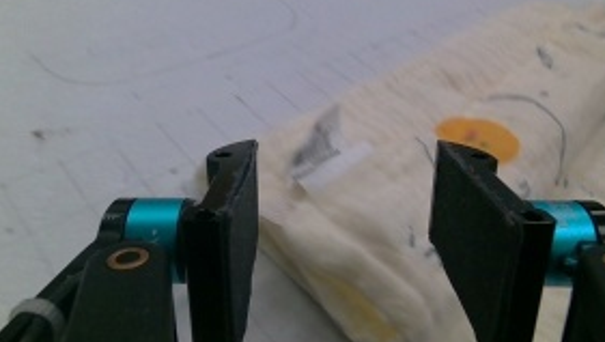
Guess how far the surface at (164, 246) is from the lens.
Around 7.8 cm.
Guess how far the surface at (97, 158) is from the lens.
Around 17.2 cm.
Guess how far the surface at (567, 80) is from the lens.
Around 24.0 cm.
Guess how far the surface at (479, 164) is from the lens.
Around 9.3 cm.
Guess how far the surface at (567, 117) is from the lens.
Around 21.8 cm.
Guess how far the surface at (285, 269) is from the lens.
Around 15.4 cm.
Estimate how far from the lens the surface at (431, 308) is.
Looks like 14.3 cm.
